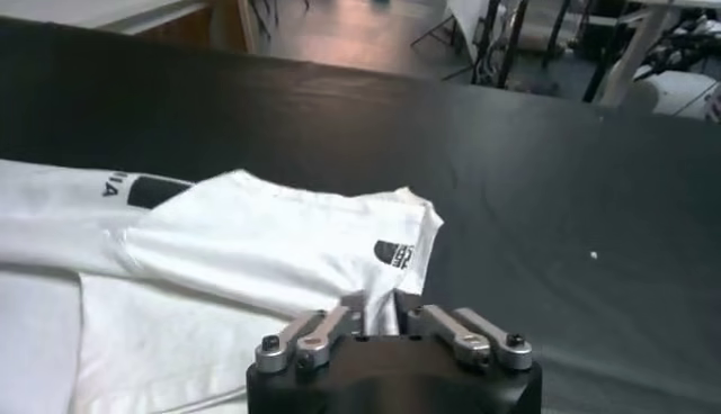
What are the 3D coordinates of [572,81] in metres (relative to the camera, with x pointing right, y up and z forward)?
(1.534, 0.959, 2.679)

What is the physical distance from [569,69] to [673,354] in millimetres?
3229

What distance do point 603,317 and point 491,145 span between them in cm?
22.1

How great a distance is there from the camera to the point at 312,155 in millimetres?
387

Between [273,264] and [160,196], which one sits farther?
[160,196]

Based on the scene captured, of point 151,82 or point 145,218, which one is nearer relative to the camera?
point 145,218

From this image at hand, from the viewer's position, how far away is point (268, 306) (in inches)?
10.21

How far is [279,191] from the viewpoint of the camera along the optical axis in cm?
31.4

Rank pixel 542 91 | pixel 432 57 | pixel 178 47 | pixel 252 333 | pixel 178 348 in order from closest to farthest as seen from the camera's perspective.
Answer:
pixel 178 348, pixel 252 333, pixel 178 47, pixel 542 91, pixel 432 57

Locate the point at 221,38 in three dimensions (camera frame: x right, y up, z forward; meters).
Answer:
(-0.451, 0.557, 1.175)

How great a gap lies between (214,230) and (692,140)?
55.0 cm

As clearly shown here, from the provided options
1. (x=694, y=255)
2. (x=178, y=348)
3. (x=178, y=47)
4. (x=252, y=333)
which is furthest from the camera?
(x=178, y=47)

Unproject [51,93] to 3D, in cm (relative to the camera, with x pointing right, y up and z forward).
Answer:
(-39.7, 15.2, 46.8)

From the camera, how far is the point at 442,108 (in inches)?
18.91

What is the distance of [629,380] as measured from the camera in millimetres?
222

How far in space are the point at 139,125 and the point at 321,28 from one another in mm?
3378

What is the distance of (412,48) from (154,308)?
326.7cm

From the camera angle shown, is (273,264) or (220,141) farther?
(220,141)

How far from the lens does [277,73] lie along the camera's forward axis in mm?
541

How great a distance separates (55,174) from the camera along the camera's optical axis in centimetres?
31.4

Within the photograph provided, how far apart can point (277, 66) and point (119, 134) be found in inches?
9.74

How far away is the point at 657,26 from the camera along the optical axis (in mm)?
1213

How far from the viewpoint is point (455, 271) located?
11.06 inches
